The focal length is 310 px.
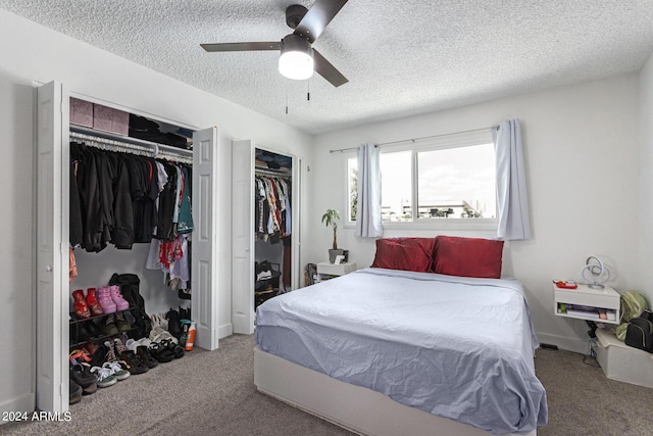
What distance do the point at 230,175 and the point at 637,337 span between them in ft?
13.1

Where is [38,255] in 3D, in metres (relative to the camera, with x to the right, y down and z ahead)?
(-2.02, 0.27, 2.20)

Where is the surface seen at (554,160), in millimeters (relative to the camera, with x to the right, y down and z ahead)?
(2363, -592, 3250)

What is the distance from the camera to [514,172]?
3342mm

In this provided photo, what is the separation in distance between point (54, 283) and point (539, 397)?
9.32 feet

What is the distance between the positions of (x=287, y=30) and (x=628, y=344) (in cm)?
357

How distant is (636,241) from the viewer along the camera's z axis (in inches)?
114

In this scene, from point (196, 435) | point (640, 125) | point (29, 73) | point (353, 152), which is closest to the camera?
point (196, 435)

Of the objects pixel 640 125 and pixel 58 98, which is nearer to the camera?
pixel 58 98

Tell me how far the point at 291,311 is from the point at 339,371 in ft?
1.65

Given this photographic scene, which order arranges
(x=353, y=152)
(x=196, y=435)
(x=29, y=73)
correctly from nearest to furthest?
(x=196, y=435)
(x=29, y=73)
(x=353, y=152)

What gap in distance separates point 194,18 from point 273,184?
2245 millimetres

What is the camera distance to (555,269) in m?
3.23

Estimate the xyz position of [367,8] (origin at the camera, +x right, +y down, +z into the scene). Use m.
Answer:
(0.27, -1.36, 2.03)

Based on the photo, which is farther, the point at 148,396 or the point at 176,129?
the point at 176,129

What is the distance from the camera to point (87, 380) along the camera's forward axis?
2.30m

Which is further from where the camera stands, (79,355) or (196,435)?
(79,355)

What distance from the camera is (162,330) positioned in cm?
327

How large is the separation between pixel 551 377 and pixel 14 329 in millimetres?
4013

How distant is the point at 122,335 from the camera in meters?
2.97

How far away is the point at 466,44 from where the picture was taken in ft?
8.05

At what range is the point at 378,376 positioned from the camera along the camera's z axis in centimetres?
176

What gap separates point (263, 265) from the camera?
423cm
